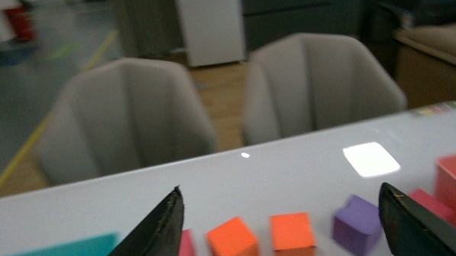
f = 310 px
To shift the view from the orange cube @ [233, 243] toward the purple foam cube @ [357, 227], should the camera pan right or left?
Right.

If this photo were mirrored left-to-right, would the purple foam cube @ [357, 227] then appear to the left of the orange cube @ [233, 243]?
Yes.

